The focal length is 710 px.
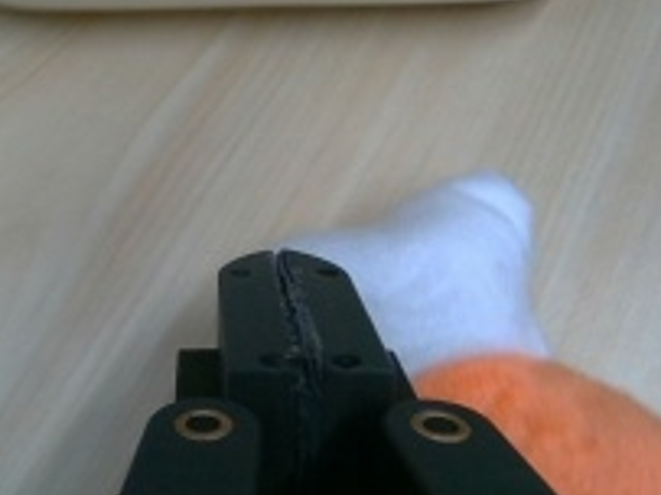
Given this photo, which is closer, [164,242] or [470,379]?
[470,379]

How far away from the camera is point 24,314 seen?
127 mm

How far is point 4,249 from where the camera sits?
13.2 cm

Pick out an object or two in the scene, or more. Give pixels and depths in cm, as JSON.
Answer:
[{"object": "plush toy", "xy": [568, 428], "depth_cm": 9.9}]

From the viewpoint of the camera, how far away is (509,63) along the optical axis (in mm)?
173

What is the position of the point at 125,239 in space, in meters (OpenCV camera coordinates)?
(-0.041, -0.002, 0.137)

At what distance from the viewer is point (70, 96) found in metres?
0.15

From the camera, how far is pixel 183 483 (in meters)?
0.06

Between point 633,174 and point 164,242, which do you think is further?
point 633,174

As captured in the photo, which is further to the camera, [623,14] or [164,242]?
[623,14]

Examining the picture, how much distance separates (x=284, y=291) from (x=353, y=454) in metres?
0.03

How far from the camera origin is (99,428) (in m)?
0.12

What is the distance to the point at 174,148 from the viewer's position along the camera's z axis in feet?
0.49

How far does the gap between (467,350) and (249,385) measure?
0.137ft

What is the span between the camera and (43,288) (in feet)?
0.42

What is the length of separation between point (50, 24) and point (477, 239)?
10.8cm

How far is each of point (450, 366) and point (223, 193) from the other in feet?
0.21

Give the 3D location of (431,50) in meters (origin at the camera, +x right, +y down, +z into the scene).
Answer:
(0.023, -0.046, 0.171)
